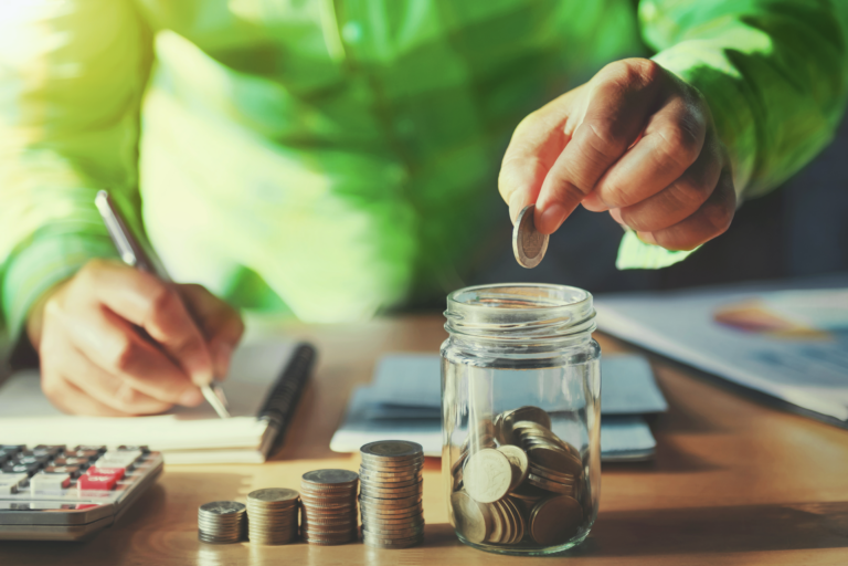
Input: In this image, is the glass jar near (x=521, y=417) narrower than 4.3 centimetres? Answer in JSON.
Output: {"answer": false}
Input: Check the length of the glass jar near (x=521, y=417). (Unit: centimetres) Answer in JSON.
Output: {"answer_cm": 9.8}
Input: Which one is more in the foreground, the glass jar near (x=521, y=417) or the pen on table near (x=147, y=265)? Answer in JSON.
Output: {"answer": "glass jar"}
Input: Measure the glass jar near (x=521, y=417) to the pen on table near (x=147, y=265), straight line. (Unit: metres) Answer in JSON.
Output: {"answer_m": 0.232}
